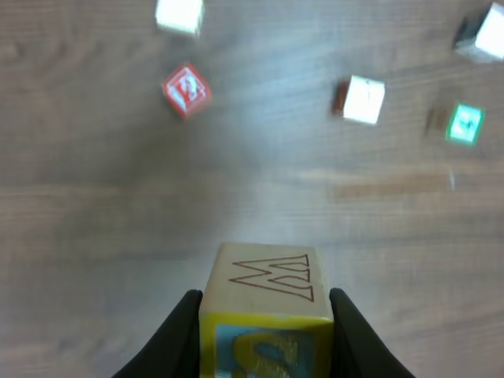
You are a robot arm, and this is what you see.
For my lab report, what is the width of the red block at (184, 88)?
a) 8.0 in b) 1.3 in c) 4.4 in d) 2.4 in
b
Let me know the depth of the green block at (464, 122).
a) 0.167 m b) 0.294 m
b
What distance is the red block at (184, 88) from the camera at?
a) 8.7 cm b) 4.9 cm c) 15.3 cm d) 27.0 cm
d
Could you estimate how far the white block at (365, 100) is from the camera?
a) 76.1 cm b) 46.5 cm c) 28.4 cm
c
